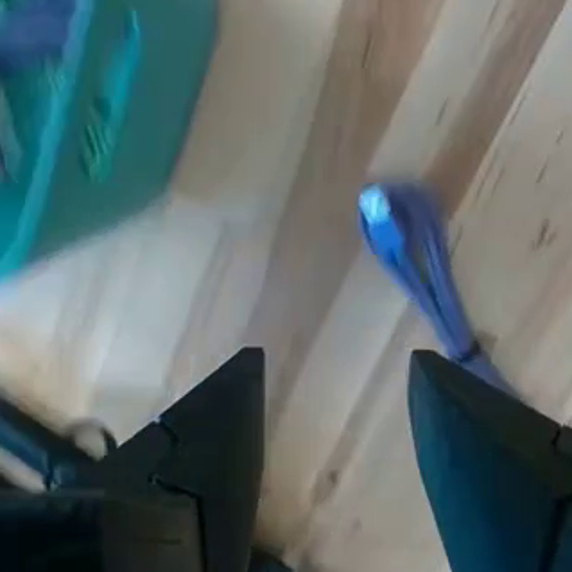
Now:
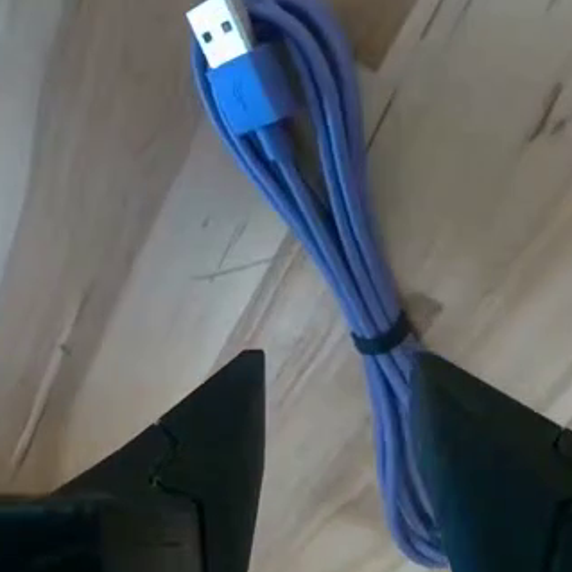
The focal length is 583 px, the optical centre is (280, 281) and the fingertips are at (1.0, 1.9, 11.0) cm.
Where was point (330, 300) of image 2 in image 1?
[434, 337]
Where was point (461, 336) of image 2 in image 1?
[511, 354]
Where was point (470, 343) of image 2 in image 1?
[516, 358]
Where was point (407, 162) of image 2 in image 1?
[472, 261]
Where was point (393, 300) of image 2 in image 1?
[469, 335]
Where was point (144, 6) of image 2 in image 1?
[333, 188]
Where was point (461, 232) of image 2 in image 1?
[505, 296]
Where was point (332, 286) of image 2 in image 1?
[434, 328]
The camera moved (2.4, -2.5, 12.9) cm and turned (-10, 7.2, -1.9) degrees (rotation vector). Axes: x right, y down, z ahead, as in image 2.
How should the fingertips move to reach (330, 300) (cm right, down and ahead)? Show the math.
Match in image 1: (434, 337)
Lens distortion: small
Without the rotation = (434, 337) rotated by (10, -7.2, 1.9) degrees = (357, 238)
Disparity in y = 238 − 300 = -62 px
Pixels from centre = 238 − 281 = -43 px
Depth = (focal length × move down − pixels from centre × move ahead) ÷ disparity = (583 × (-2.5) − (-43) × 12.9) ÷ (-62) = (-1457.5 − (-554.7)) ÷ (-62) = -902.8 ÷ (-62) = 14.6 cm
Right of the camera = (x − centre x) × depth ÷ focal length = (330 − 280) × 14.6 ÷ 583 = 1.3 cm
Down from the camera = (y − centre y) × depth ÷ focal length = (300 − 281) × 14.6 ÷ 583 = 0.5 cm
Offset = (right, down, depth) − fingertips = (1.3, 0.5, 14.6) − (1.0, 1.9, 11.0) = (0.3, -1.4, 3.6) cm
Would closing now pinch that exact spot? no
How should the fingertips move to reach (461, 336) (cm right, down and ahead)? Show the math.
Match in image 1: (511, 354)
Lens distortion: small
Without the rotation = (511, 354) rotated by (10, -7.2, 1.9) degrees = (428, 257)
Disparity in y = 257 − 336 = -79 px
Pixels from centre = 257 − 281 = -24 px
Depth = (focal length × move down − pixels from centre × move ahead) ÷ disparity = (583 × (-2.5) − (-24) × 12.9) ÷ (-79) = (-1457.5 − (-309.6)) ÷ (-79) = -1147.9 ÷ (-79) = 14.5 cm
Right of the camera = (x − centre x) × depth ÷ focal length = (461 − 280) × 14.5 ÷ 583 = 4.5 cm
Down from the camera = (y − centre y) × depth ÷ focal length = (336 − 281) × 14.5 ÷ 583 = 1.4 cm
Offset = (right, down, depth) − fingertips = (4.5, 1.4, 14.5) − (1.0, 1.9, 11.0) = (3.5, -0.5, 3.5) cm
Would closing now pinch that exact spot? no
